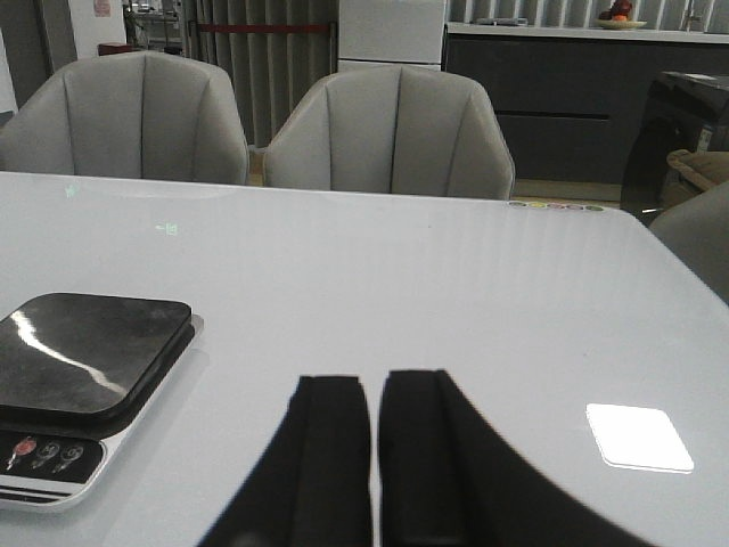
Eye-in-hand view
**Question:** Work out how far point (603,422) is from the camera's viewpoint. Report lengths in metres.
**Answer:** It's about 0.400m away.

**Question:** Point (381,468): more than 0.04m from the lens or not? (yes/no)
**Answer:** yes

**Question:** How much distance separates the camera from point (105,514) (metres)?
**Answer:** That's 0.313m.

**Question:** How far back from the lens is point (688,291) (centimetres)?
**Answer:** That's 59.6cm.

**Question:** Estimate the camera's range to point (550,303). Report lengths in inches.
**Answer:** Roughly 22.1in from the viewpoint.

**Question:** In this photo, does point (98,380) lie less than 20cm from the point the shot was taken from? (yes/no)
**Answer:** no

